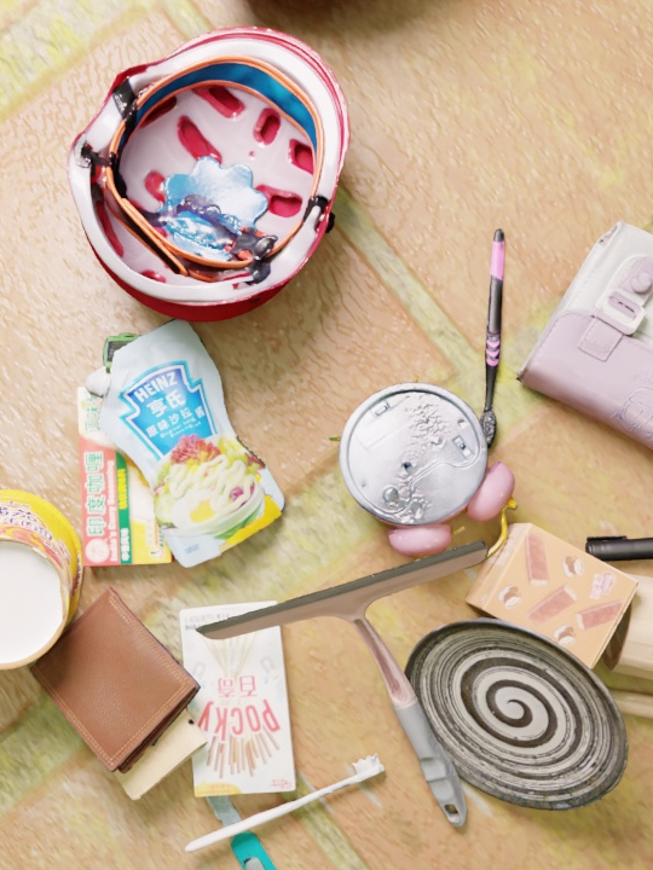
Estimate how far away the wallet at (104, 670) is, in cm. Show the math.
Edges: (65, 630), (160, 735)
Real size ≈ 11.7 cm
Size in pixels = √((160 - 65)² + (735 - 630)²) = 142 px
Focal length ≈ 1110 px
Distance from the camera = focal length × real size / size in pixels = 1110 × 11.7 / 142 = 91.5 cm
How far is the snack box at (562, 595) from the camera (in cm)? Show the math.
Edges: (488, 558), (617, 625)
Real size ≈ 11.6 cm
Size in pixels = √((617 - 488)² + (625 - 558)²) = 145 px
Distance from the camera = focal length × real size / size in pixels = 1110 × 11.6 / 145 = 88.8 cm
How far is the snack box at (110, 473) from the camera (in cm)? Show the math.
Edges: (84, 387), (91, 566)
Real size ≈ 15.5 cm
Size in pixels = √((91 - 84)² + (566 - 387)²) = 179 px
Distance from the camera = focal length × real size / size in pixels = 1110 × 15.5 / 179 = 96.1 cm
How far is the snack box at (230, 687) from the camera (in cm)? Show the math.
Edges: (229, 603), (245, 794)
Real size ≈ 16.2 cm
Size in pixels = √((245 - 229)² + (794 - 603)²) = 192 px
Distance from the camera = focal length × real size / size in pixels = 1110 × 16.2 / 192 = 93.7 cm
